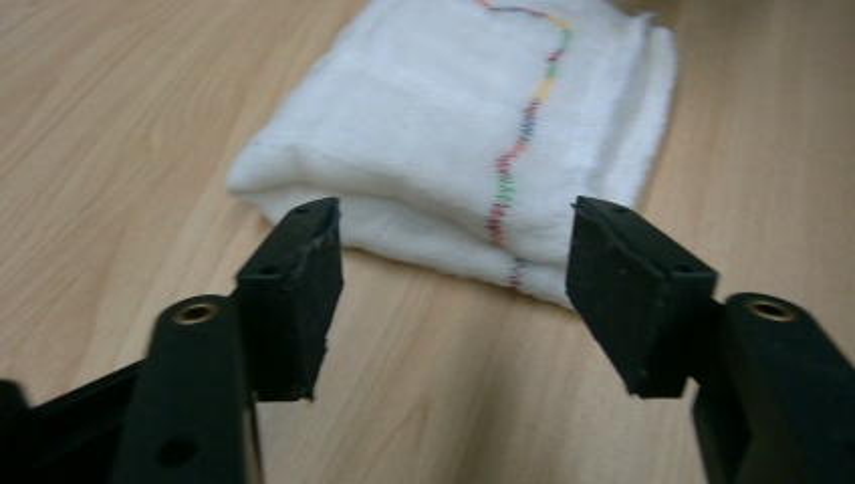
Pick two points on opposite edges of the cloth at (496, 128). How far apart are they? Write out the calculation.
Actual size ≈ 13.4 cm
Endpoints: (308, 77), (646, 170)
Apparent size = √((646 - 308)² + (170 - 77)²) = 351 px
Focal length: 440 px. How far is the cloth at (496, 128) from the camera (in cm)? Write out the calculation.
Depth = focal length × actual size / apparent size = 440 × 13.4 / 351 = 16.8 cm
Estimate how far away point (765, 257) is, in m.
0.16
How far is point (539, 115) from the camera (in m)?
0.16
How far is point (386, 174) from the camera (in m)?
0.15
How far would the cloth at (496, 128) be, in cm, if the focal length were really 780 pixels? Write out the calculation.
Depth = focal length × actual size / apparent size = 780 × 13.4 / 351 = 29.8 cm
